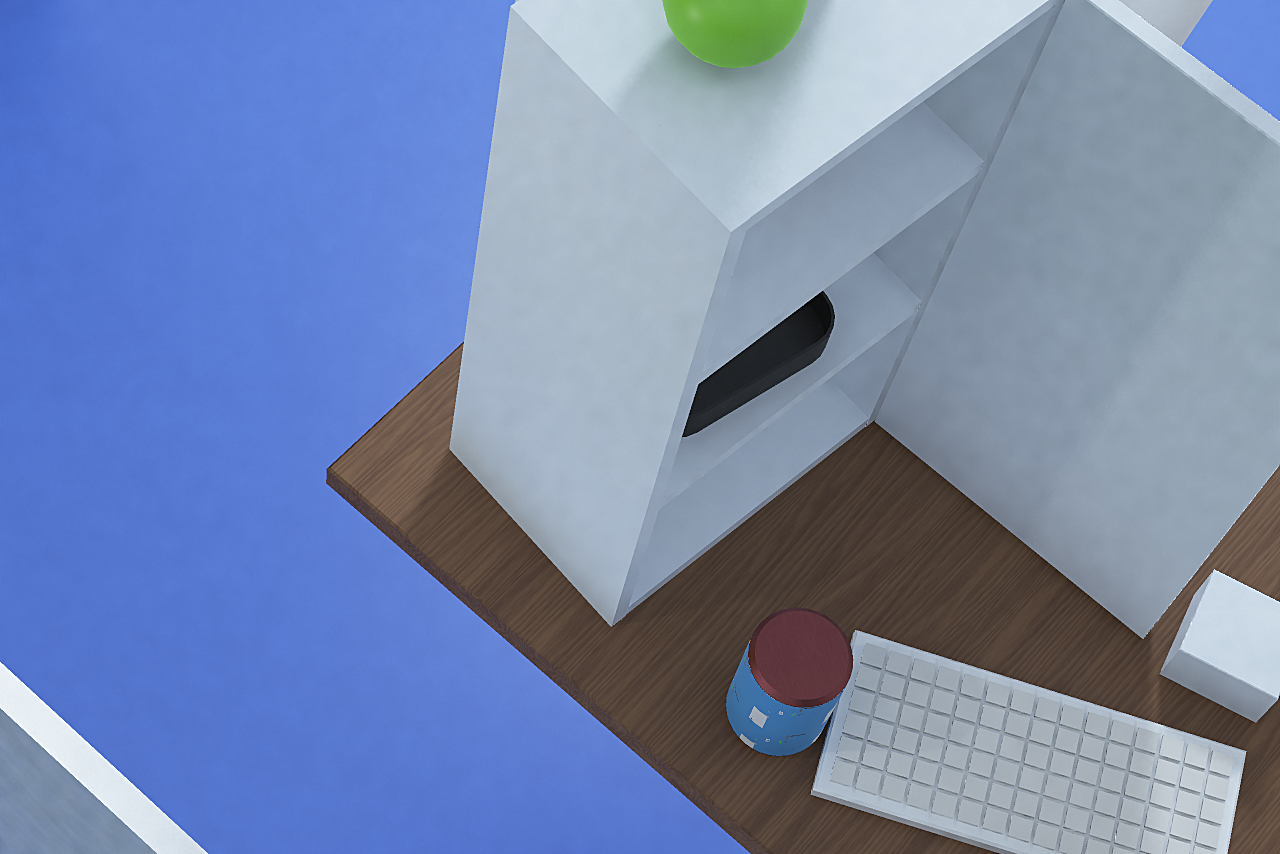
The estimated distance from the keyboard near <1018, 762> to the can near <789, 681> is 0.21 m.
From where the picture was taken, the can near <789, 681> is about 1.86 m away.
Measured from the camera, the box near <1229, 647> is 1.98 m away.
